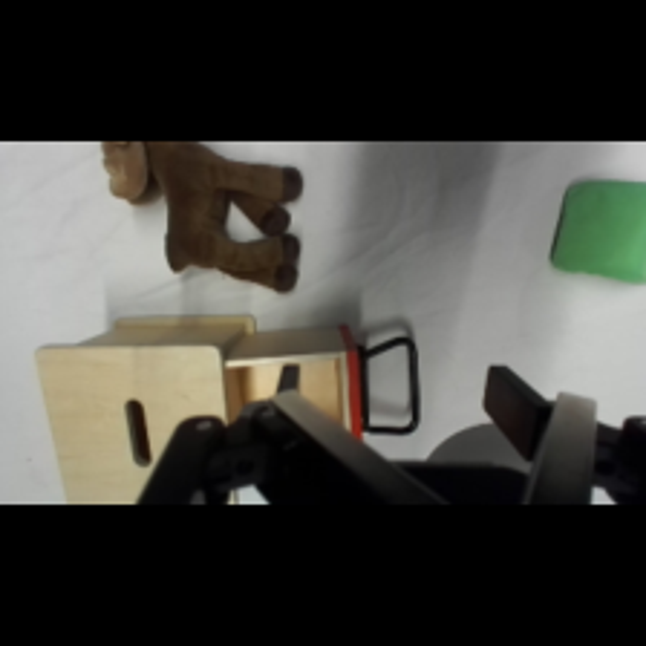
range the wooden box near column 136, row 405 to the brown toy near column 217, row 214	182 mm
range the green triangle near column 604, row 232 to the spot at pixel column 258, row 194	301 mm
range the spot at pixel column 474, row 229 to the spot at pixel column 468, row 344	115 mm
range the spot at pixel column 27, row 183 to the spot at pixel column 116, row 275	123 mm
range the spot at pixel column 488, row 249 to the spot at pixel column 327, row 252	156 mm
depth at the brown toy near column 217, row 214	318 mm
